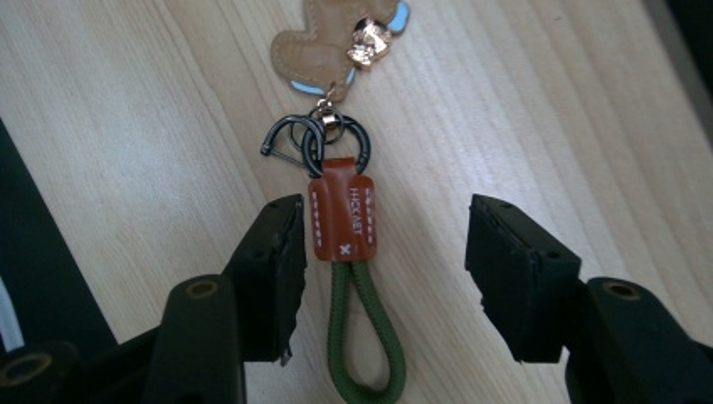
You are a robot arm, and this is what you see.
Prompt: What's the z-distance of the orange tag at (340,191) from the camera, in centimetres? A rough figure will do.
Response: 14 cm from the camera.

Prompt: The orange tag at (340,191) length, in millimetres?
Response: 39 mm end to end.

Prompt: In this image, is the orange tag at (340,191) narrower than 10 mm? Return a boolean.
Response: false

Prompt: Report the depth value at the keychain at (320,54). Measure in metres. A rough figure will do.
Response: About 0.15 m from the camera.

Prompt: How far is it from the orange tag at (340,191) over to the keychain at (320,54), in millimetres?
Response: They're about 56 mm apart.

